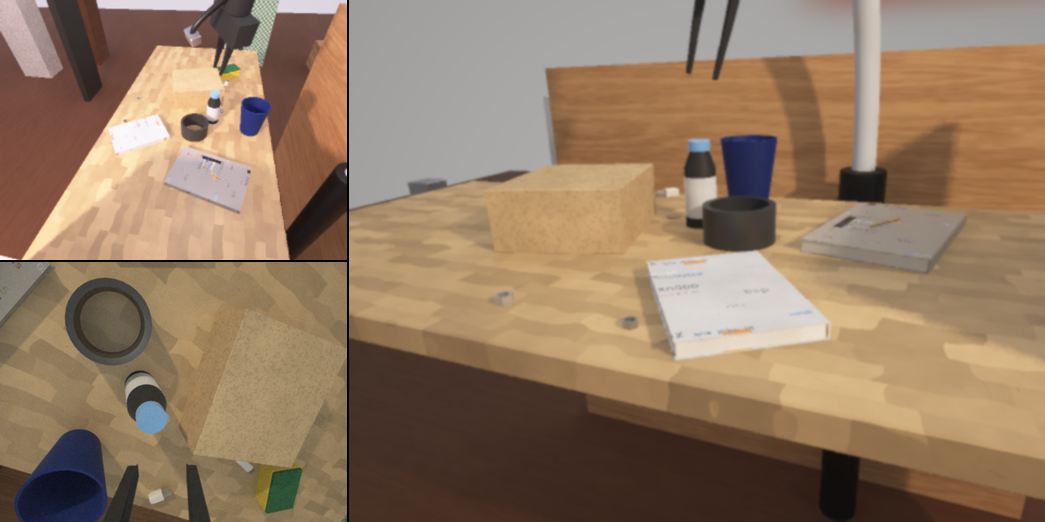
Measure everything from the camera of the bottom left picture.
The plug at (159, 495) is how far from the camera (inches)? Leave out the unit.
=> 15
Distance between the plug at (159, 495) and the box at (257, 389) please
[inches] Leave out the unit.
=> 10
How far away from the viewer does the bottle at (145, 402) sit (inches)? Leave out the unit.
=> 9
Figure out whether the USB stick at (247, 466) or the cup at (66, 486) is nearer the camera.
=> cup
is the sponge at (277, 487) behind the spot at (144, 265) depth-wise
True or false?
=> True.
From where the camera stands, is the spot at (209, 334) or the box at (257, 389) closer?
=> box at (257, 389)
